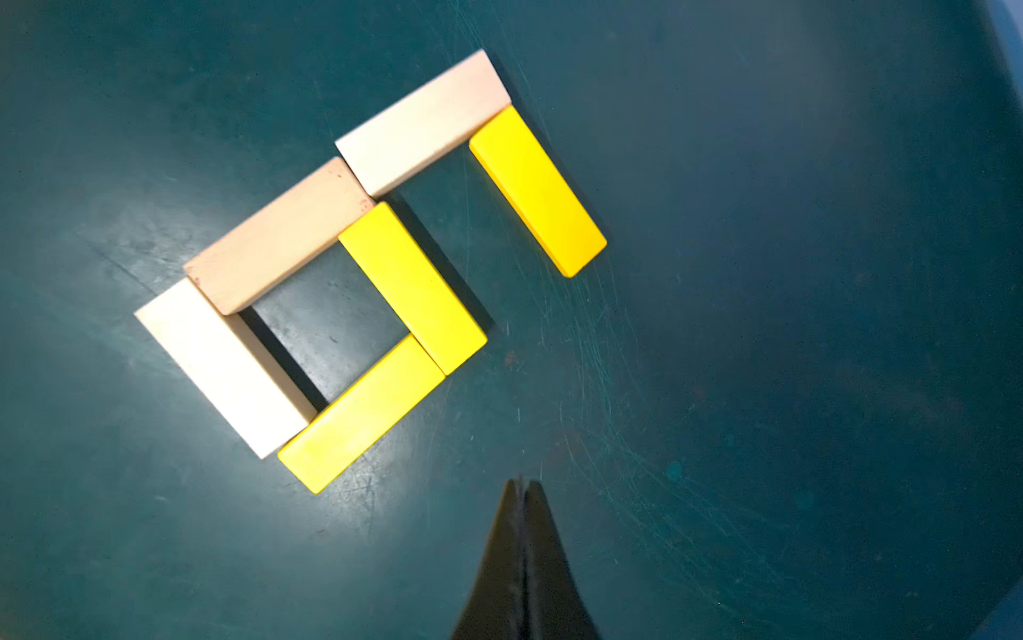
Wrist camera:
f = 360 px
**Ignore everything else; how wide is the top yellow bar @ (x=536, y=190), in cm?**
3 centimetres

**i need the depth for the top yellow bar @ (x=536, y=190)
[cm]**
20 centimetres

